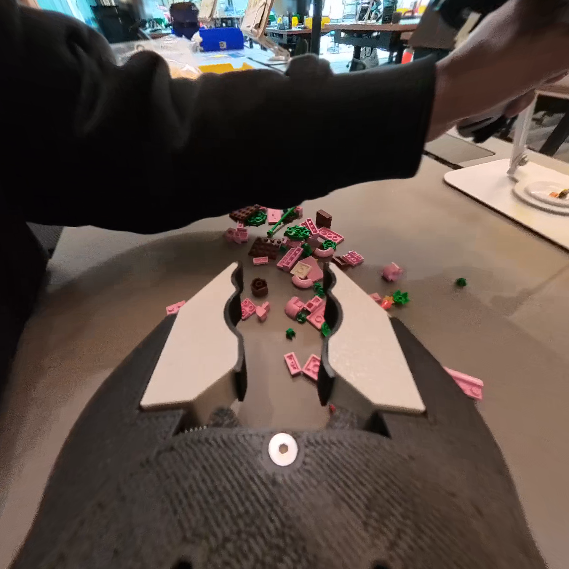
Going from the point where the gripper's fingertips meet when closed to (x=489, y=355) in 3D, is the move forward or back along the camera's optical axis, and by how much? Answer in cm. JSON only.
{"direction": "forward", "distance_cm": 3.1}

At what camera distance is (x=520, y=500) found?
0.130 m

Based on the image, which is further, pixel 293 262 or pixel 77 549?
pixel 293 262

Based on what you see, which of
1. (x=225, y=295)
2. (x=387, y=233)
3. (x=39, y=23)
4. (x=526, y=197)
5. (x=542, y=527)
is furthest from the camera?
(x=526, y=197)

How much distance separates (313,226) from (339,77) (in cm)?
13.6

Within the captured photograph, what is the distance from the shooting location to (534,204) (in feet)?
0.990

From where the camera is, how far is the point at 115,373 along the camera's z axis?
6.9cm

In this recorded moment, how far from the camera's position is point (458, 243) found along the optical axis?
0.271m

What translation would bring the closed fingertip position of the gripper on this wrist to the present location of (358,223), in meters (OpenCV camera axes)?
(0.093, -0.063, 0.149)

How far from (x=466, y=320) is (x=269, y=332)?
0.169 metres

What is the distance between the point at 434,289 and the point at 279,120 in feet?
0.666

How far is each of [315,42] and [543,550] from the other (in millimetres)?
1878

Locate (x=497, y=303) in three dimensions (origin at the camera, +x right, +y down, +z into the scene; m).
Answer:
(0.192, 0.017, 0.215)

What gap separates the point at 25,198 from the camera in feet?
0.729

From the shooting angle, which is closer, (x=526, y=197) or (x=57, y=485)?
(x=57, y=485)

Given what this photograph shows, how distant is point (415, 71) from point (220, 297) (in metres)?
0.205

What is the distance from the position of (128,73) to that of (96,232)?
0.634ft

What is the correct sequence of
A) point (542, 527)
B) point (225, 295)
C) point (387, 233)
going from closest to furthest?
point (225, 295) < point (542, 527) < point (387, 233)

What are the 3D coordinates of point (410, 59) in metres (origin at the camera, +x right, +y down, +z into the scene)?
(1.355, -2.427, 2.570)

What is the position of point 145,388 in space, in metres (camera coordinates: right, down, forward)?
(-0.038, 0.029, 0.065)

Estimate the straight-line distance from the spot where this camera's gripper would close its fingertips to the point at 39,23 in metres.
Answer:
0.243

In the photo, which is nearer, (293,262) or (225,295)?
(225,295)

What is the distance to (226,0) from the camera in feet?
15.039

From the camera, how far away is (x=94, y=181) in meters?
0.226

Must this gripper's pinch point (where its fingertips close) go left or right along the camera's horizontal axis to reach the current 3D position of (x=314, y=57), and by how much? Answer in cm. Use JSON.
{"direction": "right", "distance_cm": 2.3}

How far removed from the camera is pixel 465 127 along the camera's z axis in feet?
0.724

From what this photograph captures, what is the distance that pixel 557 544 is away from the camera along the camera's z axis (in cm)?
11.8
